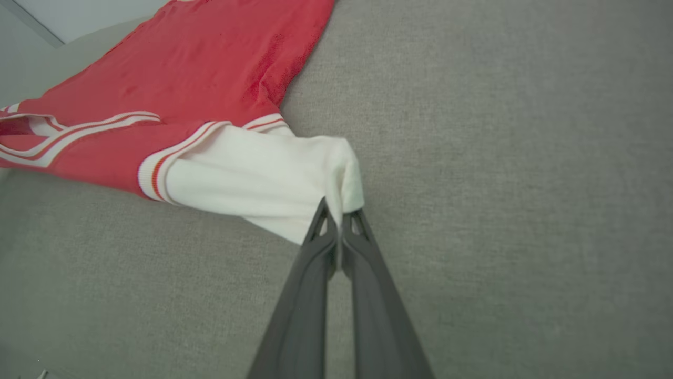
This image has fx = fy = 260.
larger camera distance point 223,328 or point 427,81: point 427,81
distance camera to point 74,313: 7.5 in
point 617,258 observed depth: 4.9 in
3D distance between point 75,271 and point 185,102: 6.8 in
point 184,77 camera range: 10.4 in
